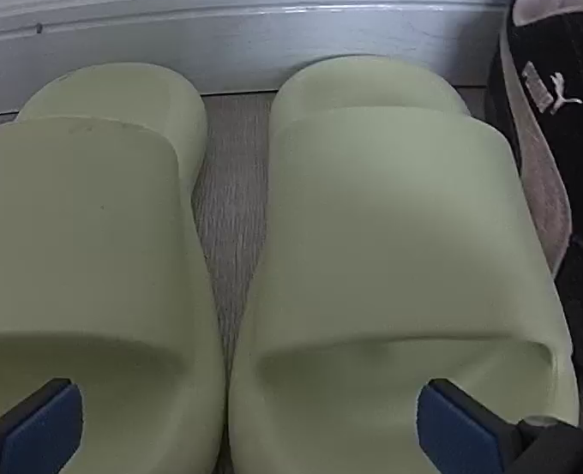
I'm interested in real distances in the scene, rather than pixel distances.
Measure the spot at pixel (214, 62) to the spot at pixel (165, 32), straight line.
3.3 cm
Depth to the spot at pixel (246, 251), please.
29.3 cm
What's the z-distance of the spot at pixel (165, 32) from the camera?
34.4 cm
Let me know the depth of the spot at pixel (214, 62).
35.6 cm
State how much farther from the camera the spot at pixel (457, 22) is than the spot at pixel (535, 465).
26.9 cm
